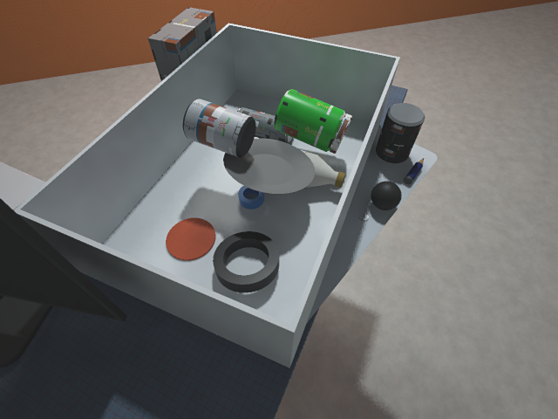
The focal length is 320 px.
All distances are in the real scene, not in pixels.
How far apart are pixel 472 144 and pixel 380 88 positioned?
165.4 cm

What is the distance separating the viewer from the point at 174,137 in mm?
697

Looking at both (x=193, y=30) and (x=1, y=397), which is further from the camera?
(x=193, y=30)

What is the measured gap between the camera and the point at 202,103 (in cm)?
55.8

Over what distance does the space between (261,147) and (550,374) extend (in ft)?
4.778

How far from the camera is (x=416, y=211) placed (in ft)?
5.656

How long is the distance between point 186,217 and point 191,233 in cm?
4.3

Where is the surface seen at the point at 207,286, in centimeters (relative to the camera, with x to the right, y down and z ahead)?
(-11.9, 12.9, 54.3)

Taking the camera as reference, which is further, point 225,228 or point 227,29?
point 227,29

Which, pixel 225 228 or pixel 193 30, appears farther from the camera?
pixel 193 30

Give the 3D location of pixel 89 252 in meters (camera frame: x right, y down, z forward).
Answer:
(-0.251, 0.057, 0.430)

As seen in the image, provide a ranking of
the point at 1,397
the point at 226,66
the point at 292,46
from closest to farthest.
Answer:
the point at 1,397 → the point at 292,46 → the point at 226,66

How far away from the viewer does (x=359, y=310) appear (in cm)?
140.2

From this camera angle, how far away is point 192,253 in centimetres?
57.6

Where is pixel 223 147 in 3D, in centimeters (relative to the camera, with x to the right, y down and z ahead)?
(-9.5, -10.6, 55.8)

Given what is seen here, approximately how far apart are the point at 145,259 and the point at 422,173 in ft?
1.924

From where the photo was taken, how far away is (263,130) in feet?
2.407

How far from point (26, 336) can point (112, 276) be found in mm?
161

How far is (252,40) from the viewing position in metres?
0.765

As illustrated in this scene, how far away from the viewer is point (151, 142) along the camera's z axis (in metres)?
0.632

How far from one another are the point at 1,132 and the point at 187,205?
7.373 feet

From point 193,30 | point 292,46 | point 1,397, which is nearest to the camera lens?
point 1,397

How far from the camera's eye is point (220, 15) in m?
2.525
